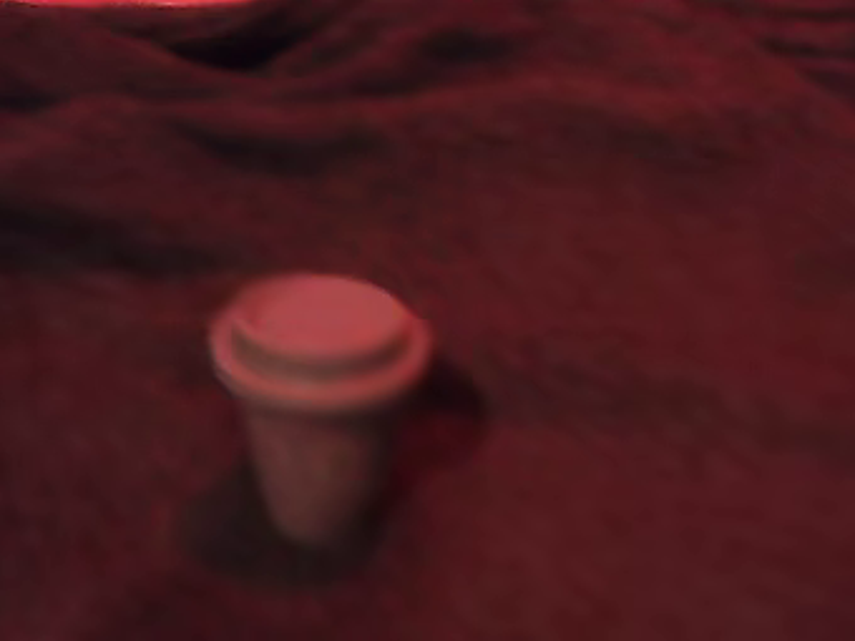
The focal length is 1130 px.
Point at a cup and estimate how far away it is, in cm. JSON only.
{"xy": [318, 353], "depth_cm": 18.0}
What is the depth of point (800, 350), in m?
0.250
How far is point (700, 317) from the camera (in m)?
0.255
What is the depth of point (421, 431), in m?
0.230
